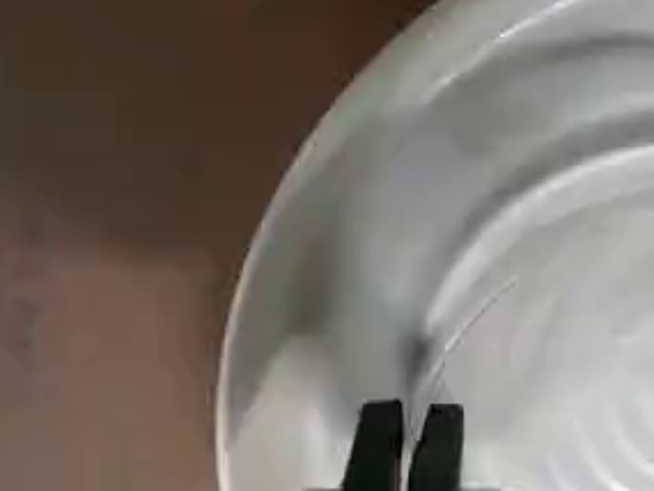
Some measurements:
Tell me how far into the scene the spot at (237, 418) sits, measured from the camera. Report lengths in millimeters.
Maybe 157 mm.
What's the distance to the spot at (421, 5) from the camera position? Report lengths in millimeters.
That's 148 mm.
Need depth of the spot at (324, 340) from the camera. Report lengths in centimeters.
Roughly 16.2 cm.
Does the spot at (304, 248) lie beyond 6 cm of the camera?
Yep
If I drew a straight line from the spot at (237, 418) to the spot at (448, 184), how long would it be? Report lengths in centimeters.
It's about 5.3 cm.
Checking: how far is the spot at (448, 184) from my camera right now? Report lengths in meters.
It's roughly 0.155 m from the lens.
